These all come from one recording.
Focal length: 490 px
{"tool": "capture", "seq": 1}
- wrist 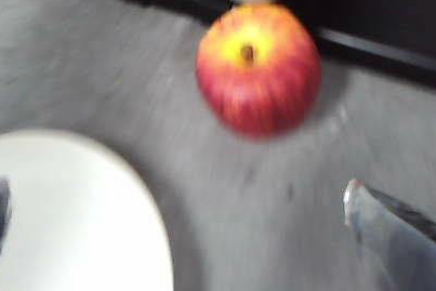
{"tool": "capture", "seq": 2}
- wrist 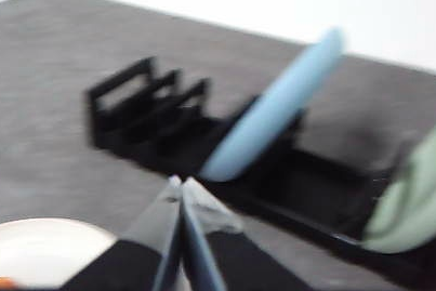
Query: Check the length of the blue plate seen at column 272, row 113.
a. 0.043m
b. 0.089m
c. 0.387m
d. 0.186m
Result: d
